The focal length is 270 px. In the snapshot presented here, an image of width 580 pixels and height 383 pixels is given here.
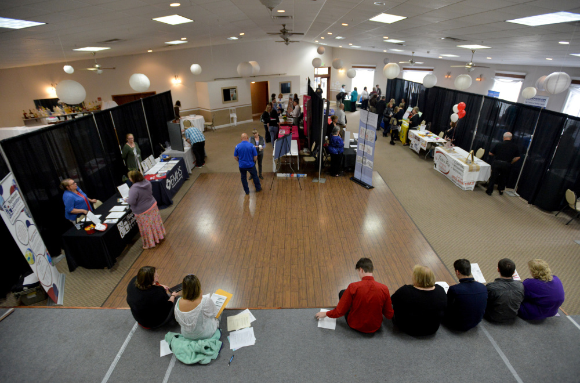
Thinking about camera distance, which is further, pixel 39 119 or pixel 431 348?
pixel 39 119

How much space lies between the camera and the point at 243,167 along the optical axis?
6.18 meters

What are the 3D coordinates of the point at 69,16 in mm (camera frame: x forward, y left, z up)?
(3311, 2681, 2130)

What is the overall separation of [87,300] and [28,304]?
738 mm

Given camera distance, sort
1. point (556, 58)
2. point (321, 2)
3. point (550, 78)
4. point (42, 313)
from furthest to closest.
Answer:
1. point (556, 58)
2. point (550, 78)
3. point (321, 2)
4. point (42, 313)

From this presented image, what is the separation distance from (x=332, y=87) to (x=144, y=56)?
12.2 meters

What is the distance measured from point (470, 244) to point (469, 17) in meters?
3.53

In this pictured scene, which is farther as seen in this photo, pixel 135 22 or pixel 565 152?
pixel 565 152

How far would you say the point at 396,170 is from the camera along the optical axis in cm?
811

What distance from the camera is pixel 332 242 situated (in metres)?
4.81

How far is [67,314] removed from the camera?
10.3 feet

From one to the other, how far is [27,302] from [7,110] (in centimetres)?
1232

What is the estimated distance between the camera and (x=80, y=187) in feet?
16.1

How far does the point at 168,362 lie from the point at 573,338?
4056 mm

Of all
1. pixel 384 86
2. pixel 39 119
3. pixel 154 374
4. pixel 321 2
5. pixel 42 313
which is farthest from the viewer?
pixel 384 86

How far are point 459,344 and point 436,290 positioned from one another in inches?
28.3

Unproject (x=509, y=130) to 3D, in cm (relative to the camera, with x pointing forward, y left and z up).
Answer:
(673, -544, 152)

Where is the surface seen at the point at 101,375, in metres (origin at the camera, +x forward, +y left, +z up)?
(2.47, 1.71, -1.67)

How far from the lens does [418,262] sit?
171 inches

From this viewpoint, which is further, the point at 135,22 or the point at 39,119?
the point at 39,119

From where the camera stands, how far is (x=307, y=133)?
8.80 m

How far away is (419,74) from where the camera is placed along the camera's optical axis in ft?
54.9

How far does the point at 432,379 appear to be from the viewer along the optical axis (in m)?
2.40
